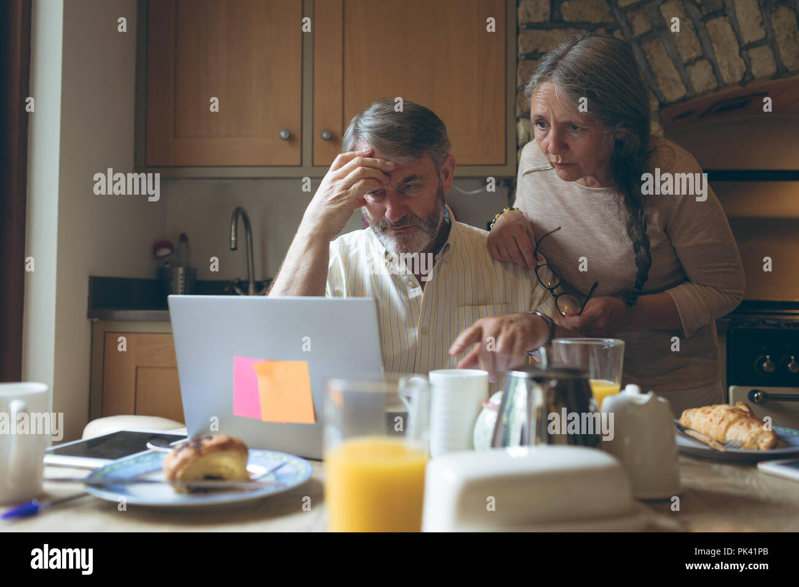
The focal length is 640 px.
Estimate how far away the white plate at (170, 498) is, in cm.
72.9
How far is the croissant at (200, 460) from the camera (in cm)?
69.8
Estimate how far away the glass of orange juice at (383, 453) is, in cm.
54.3
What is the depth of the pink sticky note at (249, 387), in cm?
85.5
